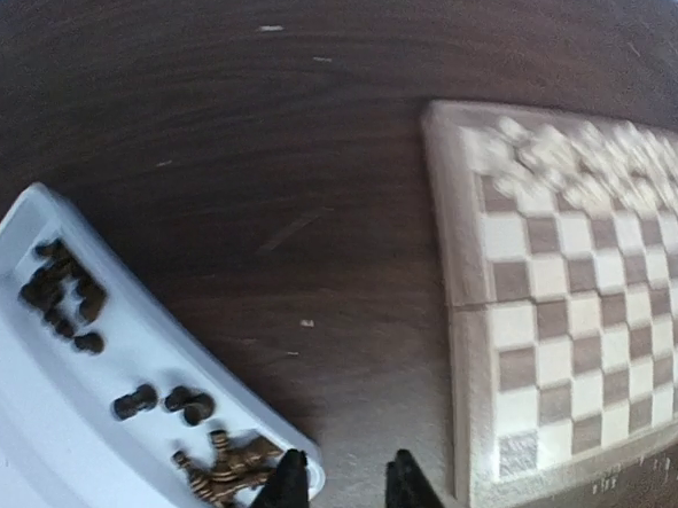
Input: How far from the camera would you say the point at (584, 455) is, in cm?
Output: 21.6 cm
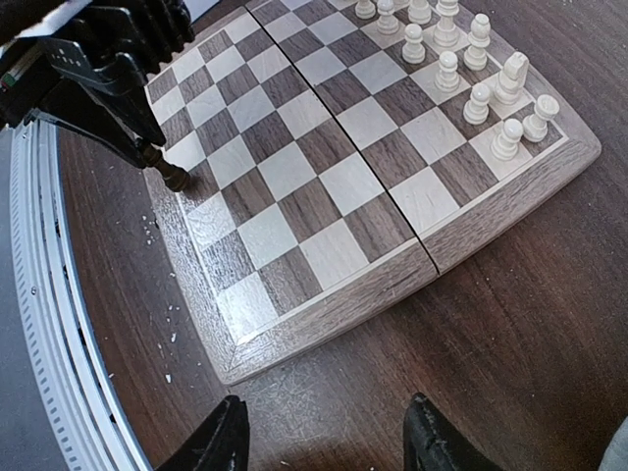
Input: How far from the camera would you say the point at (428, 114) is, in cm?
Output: 18.9 cm
